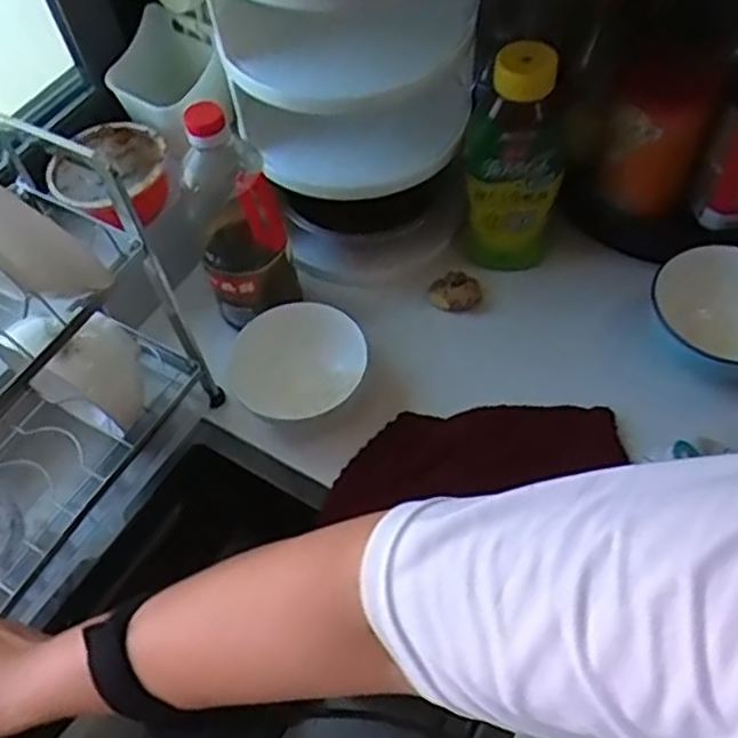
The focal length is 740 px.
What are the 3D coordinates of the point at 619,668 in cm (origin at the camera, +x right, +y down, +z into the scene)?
(8.1, 9.7, 23.9)

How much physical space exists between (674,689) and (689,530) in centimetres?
4.9

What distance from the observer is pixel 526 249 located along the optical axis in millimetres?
767

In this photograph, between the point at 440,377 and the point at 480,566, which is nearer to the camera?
the point at 480,566

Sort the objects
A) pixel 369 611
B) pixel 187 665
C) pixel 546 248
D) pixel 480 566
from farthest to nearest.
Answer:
pixel 546 248, pixel 187 665, pixel 369 611, pixel 480 566

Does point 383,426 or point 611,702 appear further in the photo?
point 383,426

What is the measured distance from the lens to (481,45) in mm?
662

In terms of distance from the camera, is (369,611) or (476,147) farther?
(476,147)

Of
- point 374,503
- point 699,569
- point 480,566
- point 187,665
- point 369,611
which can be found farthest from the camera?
point 374,503

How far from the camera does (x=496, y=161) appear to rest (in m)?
0.67

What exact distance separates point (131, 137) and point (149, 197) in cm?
5.9

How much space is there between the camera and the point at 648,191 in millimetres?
778

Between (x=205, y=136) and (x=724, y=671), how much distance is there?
0.52 metres

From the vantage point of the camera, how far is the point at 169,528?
28.08 inches

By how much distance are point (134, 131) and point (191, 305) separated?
0.18 metres

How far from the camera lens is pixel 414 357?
2.619 ft

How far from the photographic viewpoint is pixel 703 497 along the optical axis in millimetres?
250

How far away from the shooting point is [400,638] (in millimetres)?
311

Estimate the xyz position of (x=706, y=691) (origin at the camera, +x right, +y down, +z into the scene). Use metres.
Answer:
(0.100, 0.096, 0.219)

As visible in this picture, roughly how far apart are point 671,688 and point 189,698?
24.7 centimetres

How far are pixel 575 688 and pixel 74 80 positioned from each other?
2.412 ft

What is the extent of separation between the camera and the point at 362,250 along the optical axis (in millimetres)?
848

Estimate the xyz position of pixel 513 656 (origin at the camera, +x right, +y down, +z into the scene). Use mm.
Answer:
(52, 104, 267)
